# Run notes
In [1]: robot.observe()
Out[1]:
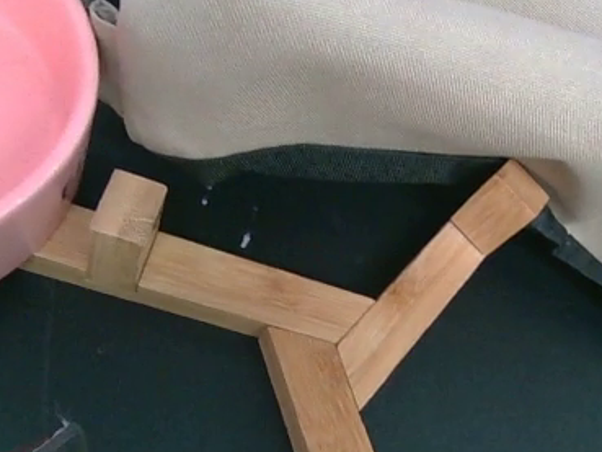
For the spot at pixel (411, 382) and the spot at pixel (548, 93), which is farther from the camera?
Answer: the spot at pixel (411, 382)
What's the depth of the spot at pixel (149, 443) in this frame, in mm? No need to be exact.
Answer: ~194 mm
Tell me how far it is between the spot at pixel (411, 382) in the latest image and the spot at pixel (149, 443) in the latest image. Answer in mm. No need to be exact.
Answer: ~91 mm
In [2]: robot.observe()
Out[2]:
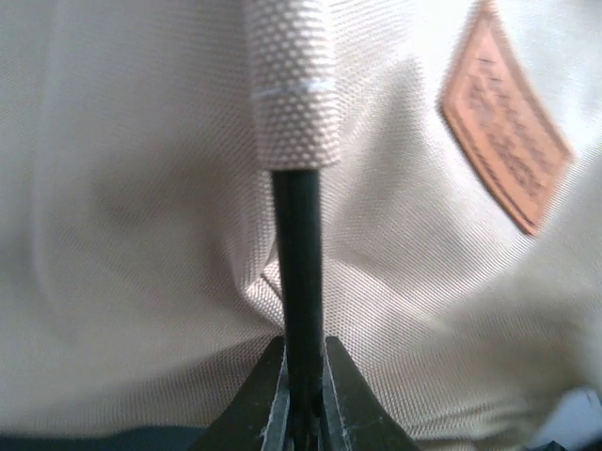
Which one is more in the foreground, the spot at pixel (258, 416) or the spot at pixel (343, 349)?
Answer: the spot at pixel (258, 416)
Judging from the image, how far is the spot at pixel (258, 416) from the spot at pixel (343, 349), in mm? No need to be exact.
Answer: ~29 mm
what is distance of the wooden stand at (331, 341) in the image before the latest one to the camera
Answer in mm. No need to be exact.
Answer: ~210 mm
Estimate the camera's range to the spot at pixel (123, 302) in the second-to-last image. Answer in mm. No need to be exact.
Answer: ~211 mm
